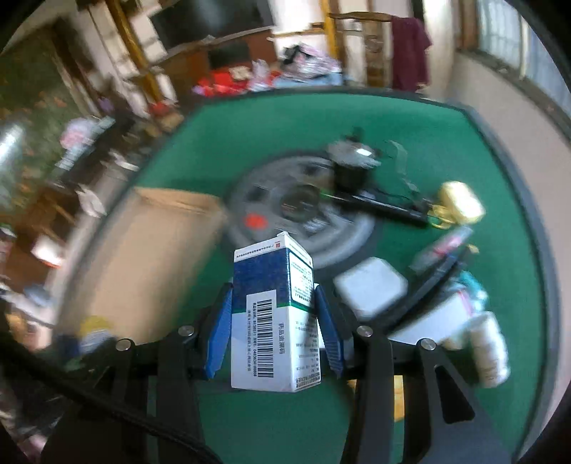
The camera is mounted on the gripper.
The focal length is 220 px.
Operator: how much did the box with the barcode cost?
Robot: can't tell from the photo
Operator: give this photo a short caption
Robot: gripper holding a small box over a cluttered table
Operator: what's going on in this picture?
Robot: a gripper with dark arms and blue tips is holding a small blue and white box above a green tabletop scattered with assorted items, with a blurry, cluttered room behind.
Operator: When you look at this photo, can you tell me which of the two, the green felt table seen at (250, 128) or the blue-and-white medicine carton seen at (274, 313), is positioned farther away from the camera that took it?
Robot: Probably the green felt table.
